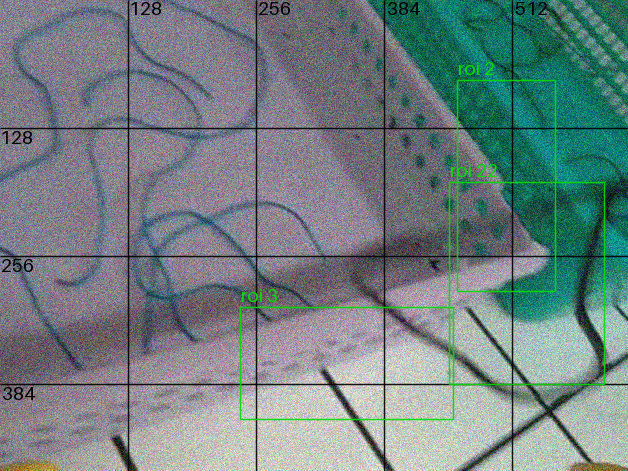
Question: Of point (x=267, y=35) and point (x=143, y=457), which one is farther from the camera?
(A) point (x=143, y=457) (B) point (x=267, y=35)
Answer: B

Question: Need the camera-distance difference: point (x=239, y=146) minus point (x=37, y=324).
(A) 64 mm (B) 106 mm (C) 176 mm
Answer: B

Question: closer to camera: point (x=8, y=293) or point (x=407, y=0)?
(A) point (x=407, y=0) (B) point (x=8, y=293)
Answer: B

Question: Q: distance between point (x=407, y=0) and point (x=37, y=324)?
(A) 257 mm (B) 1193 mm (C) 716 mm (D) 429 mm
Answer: A

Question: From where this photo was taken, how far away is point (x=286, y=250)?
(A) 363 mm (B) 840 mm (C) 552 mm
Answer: A

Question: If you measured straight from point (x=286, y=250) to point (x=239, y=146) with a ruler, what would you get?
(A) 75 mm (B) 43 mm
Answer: A

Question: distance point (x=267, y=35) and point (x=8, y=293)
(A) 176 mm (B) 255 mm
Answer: B

